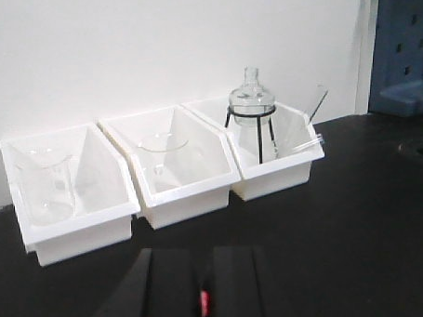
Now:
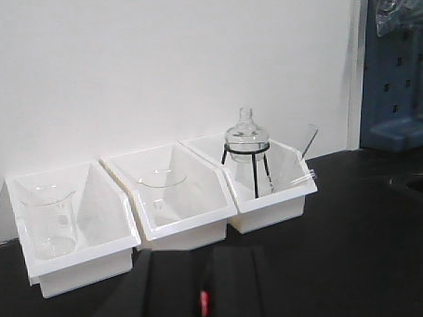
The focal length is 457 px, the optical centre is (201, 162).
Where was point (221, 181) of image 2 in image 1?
[224, 146]
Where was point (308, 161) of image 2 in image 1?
[315, 125]
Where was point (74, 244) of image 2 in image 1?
[72, 210]
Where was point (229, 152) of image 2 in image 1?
[232, 115]
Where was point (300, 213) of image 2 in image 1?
[306, 180]
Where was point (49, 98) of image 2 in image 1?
[43, 56]
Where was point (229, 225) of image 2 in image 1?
[231, 192]
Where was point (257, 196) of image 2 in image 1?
[261, 162]
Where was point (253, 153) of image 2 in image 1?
[258, 117]
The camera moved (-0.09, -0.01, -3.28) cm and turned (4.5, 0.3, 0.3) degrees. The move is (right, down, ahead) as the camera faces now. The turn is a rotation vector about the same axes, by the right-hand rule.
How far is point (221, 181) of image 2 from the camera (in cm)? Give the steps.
Match in image 1: (224, 146)
Lens distortion: small
With the camera's turn undone = (224, 146) rotated by (-4.5, -0.3, -0.3) degrees = (222, 182)
Disparity in x = 222 - 221 = 1 px, too small to triangulate
Depth by eye ≈ 72.9 cm
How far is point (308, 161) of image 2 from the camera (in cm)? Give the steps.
Match in image 1: (315, 125)
Lens distortion: small
With the camera's turn undone = (315, 125) rotated by (-4.5, -0.3, -0.3) degrees = (312, 160)
Disparity in x = 312 - 308 = 4 px, too small to triangulate
Depth by eye ≈ 106.0 cm
